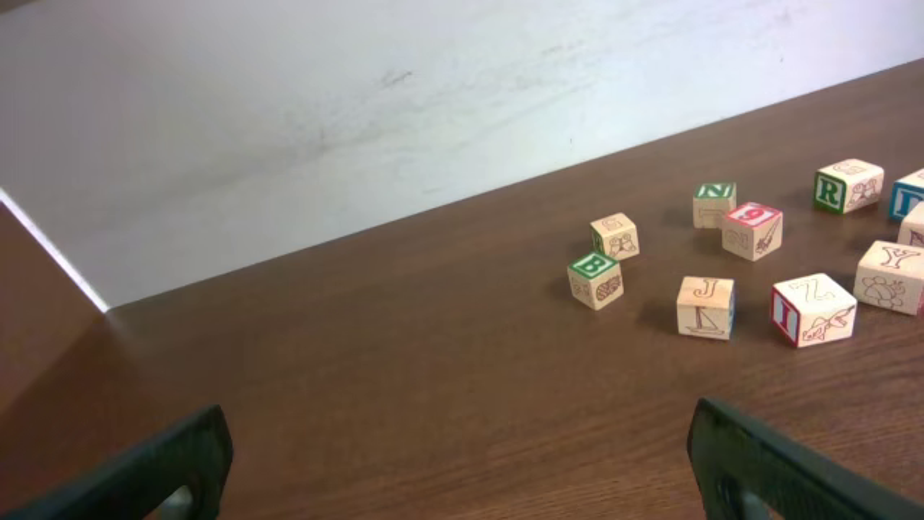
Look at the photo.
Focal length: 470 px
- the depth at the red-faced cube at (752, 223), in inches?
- 13.8 inches.
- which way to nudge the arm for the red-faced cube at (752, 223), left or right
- Right.
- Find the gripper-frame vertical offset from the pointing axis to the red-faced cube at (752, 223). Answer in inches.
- 2.2 inches down.
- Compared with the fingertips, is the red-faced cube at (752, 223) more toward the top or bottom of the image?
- Top.
